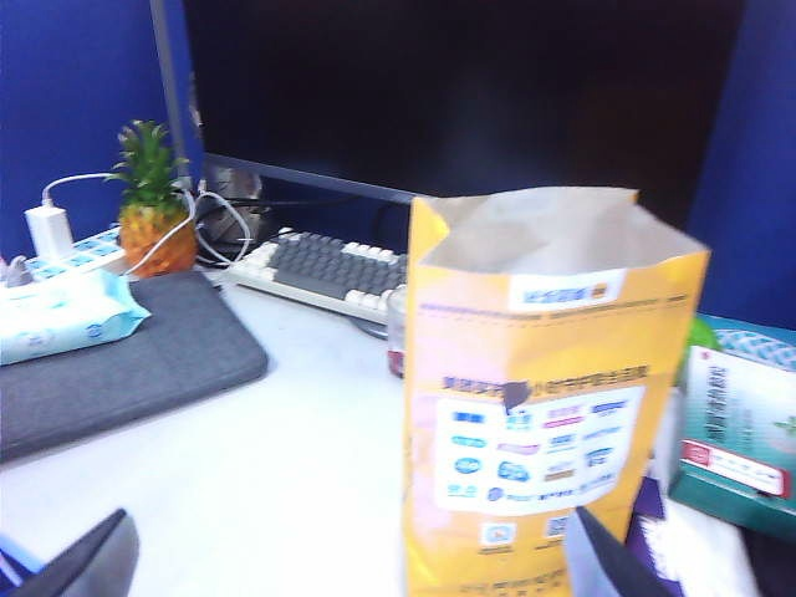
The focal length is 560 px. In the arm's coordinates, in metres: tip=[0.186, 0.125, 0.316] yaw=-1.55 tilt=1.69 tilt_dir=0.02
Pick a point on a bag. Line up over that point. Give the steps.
Bag: pixel (547, 412)
Spot straight below the gripper: below the picture
Error right in the picture: about 0.088 m
Error up in the picture: about 0.186 m
Picture right, in the arm's axes = (cos(yaw), sin(yaw)) = (cos(-1.55), sin(-1.55)) = (0.021, -1.000)
Picture up, in the arm's axes = (-sin(yaw), cos(yaw)) = (1.000, 0.021)
Move = error right * picture right + error up * picture up = 0.088 * (0.021, -1.000) + 0.186 * (1.000, 0.021) = (0.188, -0.084) m
New position = tip + move = (0.186, 0.125) + (0.188, -0.084) = (0.374, 0.041) m
Distance to move = sqrt(0.188^2 + (-0.084)^2) = 0.206 m
Lined up before moving (within 0.02 m)? 0.206 >= 0.02, so no
